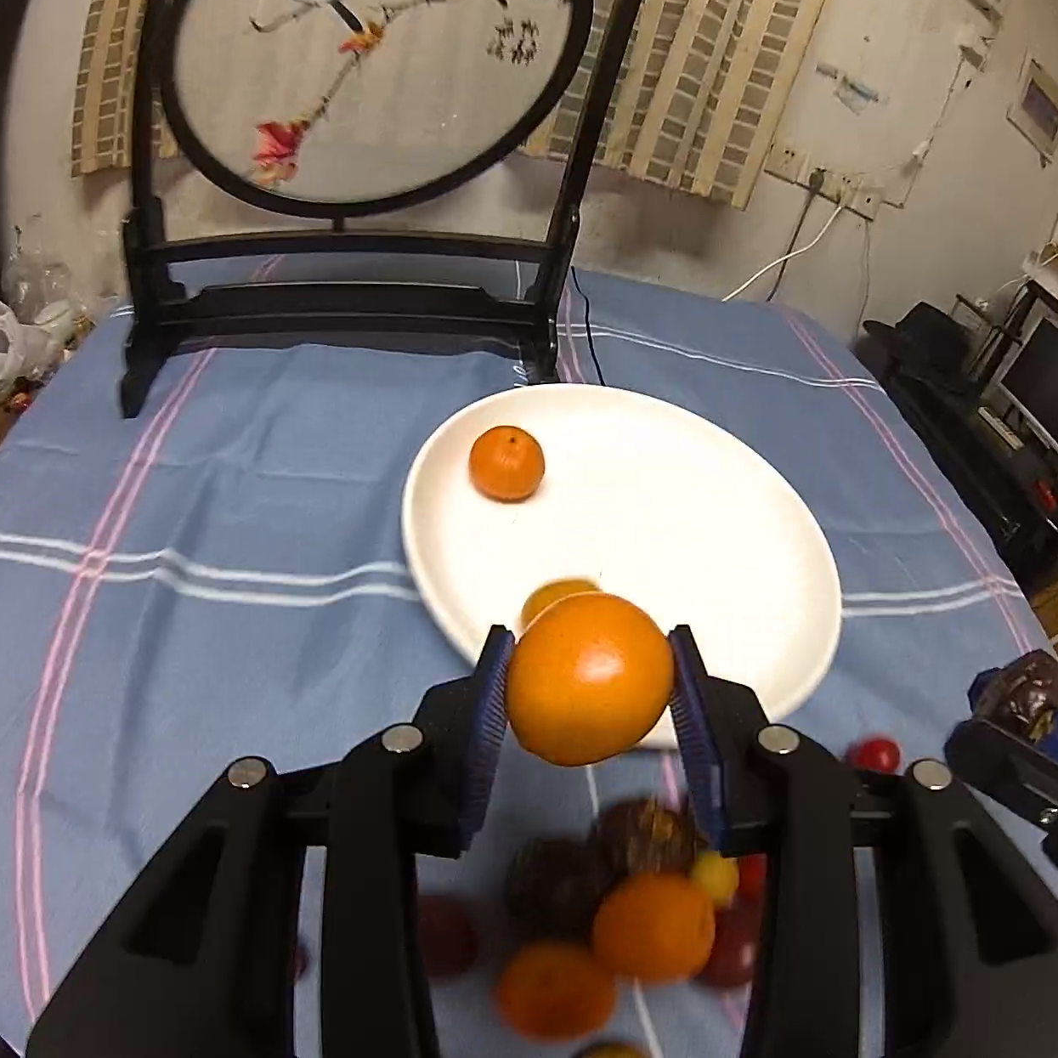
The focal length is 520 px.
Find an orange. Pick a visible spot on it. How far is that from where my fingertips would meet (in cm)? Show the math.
Where the fingertips would meet: pixel (587, 649), depth ~ 13.1 cm
Orange: pixel (588, 680), depth ~ 9.6 cm
Ahead = object depth - fingertip depth = 9.6 - 13.1 = -3.5 cm
Right of the fingertips ~ 0.0 cm
Down from the fingertips ~ -0.3 cm
Distance = sqrt(ahead**2 + right**2 + down**2) = sqrt((-3.5)**2 + 0.0**2 + (-0.3)**2) = 3.5 cm
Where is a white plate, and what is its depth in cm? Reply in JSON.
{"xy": [654, 503], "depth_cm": 34.3}
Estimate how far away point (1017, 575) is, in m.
0.78
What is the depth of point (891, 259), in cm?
110.0
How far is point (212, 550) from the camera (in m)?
0.23
